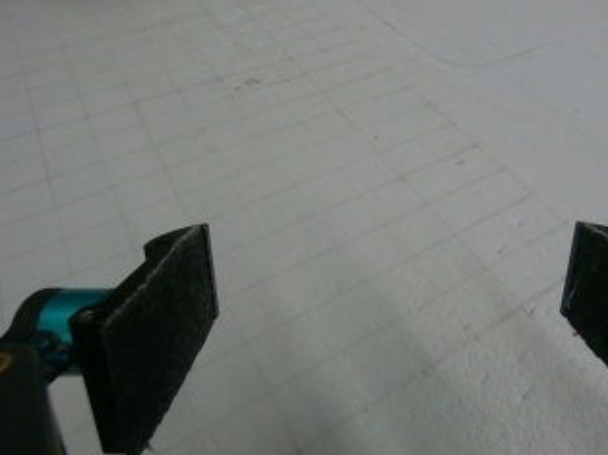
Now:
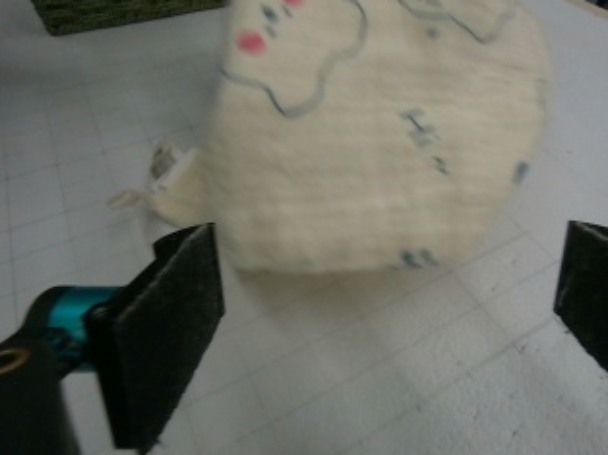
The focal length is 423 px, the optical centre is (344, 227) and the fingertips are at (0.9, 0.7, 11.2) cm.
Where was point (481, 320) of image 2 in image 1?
[488, 283]
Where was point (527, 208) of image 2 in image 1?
[535, 169]
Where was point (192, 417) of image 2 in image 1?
[189, 386]
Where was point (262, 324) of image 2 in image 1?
[259, 291]
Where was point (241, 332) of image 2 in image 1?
[237, 299]
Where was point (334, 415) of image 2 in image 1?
[337, 381]
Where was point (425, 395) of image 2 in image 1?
[431, 360]
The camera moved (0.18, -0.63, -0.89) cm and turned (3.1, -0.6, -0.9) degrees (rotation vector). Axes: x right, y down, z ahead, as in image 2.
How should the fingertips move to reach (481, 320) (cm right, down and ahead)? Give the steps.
In image 1: (488, 283)
Lens distortion: small
Without the rotation = (488, 283) rotated by (-3.1, 0.6, 0.9) degrees = (493, 309)
Disparity in x = 493 - 481 = 12 px
Pixels from centre = 493 - 344 = 149 px
Depth = (focal length × move right - pixels from centre × move ahead) / disparity = (423 × 0.18 - 149 × (-0.89)) / 12 = (76.14 - (-132.61)) / 12 = 208.75 / 12 = 17.4 cm
Right of the camera = (x - centre x) × depth / focal length = (481 - 344) × 17.4 / 423 = 5.6 cm
Down from the camera = (y - centre y) × depth / focal length = (320 - 227) × 17.4 / 423 = 3.8 cm
Offset = (right, down, depth) - fingertips = (5.6, 3.8, 17.4) - (0.9, 0.7, 11.2) = (4.7, 3.1, 6.2) cm
Would closing now pinch that exact spot? no
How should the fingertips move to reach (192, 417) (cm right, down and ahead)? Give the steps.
In image 1: (189, 386)
Lens distortion: small
Without the rotation = (189, 386) rotated by (-3.1, 0.6, 0.9) degrees = (188, 410)
Disparity in y = 410 - 417 = -7 px, too small to triangulate
Depth by eye ≈ 14.3 cm
Right of the camera = (x - centre x) × depth / focal length = (192 - 344) × 14.3 / 423 = -5.1 cm
Down from the camera = (y - centre y) × depth / focal length = (417 - 227) × 14.3 / 423 = 6.4 cm
Offset = (right, down, depth) - fingertips = (-5.1, 6.4, 14.3) - (0.9, 0.7, 11.2) = (-6.0, 5.7, 3.1) cm
Would closing now pinch that exact spot? no
